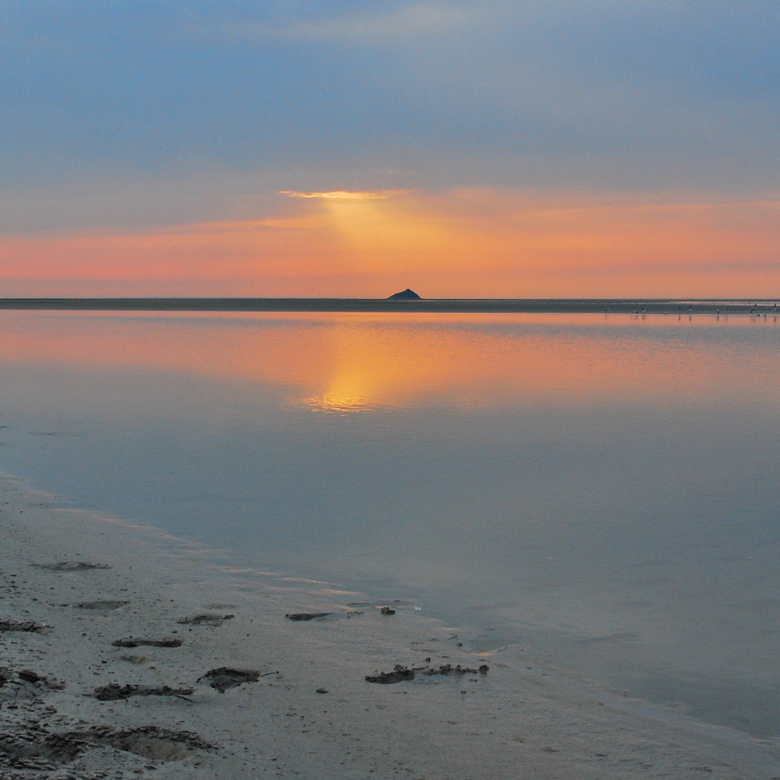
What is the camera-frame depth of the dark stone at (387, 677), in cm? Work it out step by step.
Edges: (365, 679), (413, 671)
True size parallel to the image plane ~ 31.7 cm
Apparent size = sqrt((413 - 365)**2 + (679 - 671)**2) = 49 px
Focal length ~ 910 px
Depth = focal length * true size / apparent size = 910 * 31.7 / 49 = 588.7 cm
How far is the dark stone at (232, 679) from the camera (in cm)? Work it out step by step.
Edges: (201, 675), (256, 681)
True size parallel to the image plane ~ 34.4 cm
Apparent size = sqrt((256 - 201)**2 + (681 - 675)**2) = 55 px
Depth = focal length * true size / apparent size = 910 * 34.4 / 55 = 569.2 cm
